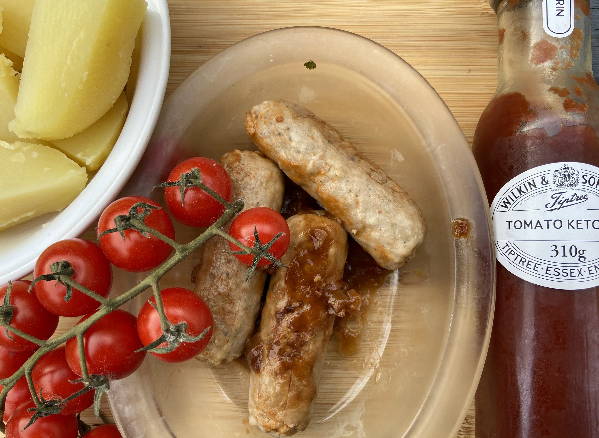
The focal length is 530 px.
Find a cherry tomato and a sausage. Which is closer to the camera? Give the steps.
Cherry tomato: pixel (109, 347), depth ≈ 17.9 cm
Sausage: pixel (296, 326), depth ≈ 20.1 cm
Compare the depths: 17.9 < 20.1
Closer: cherry tomato
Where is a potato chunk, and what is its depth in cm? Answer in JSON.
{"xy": [96, 138], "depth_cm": 20.4}
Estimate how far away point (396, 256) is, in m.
0.205
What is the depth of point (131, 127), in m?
0.196
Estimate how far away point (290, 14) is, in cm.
23.8
